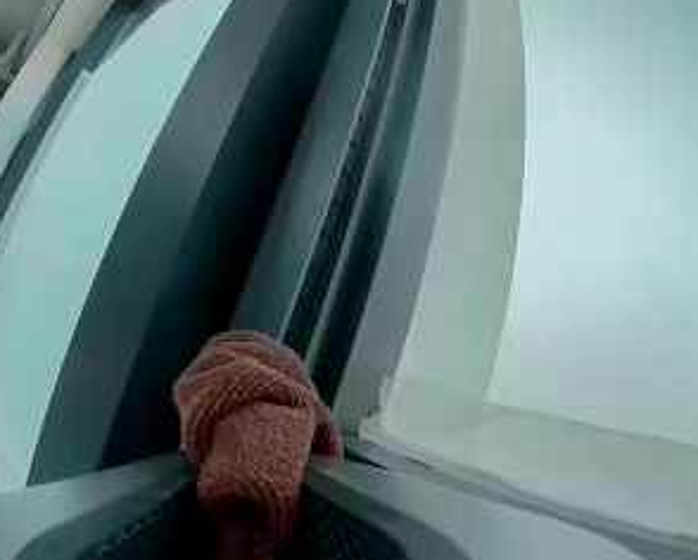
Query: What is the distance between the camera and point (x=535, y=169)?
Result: 0.192m.
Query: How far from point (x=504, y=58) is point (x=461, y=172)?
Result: 0.095m.
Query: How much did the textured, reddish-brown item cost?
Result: Can't tell from the photo
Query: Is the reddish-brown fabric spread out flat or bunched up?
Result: Bunched up
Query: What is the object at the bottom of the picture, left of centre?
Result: A reddish-brown towel or cloth
